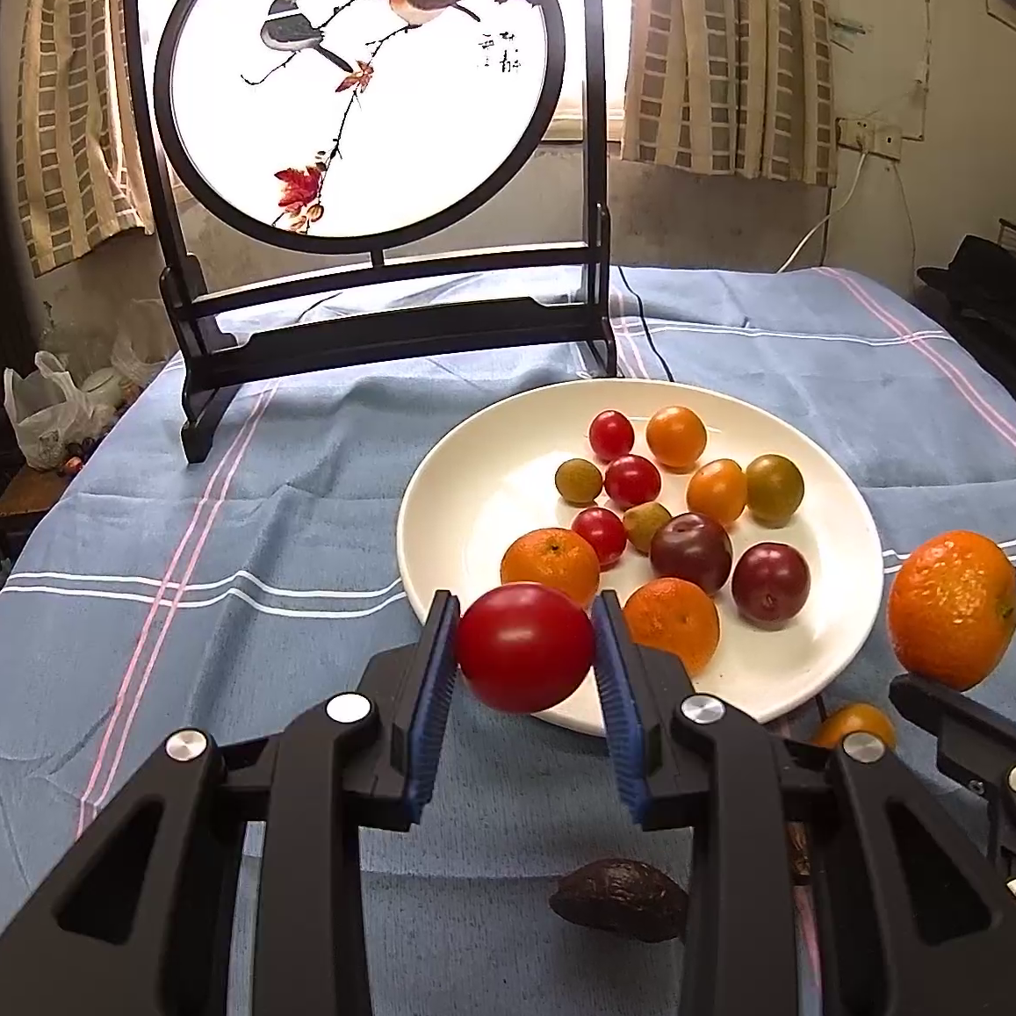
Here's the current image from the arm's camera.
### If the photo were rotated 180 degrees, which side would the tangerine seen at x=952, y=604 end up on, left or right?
left

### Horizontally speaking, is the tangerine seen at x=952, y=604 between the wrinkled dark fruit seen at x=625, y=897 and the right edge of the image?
yes

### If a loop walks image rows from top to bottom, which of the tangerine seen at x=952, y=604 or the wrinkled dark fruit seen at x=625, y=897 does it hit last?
the wrinkled dark fruit

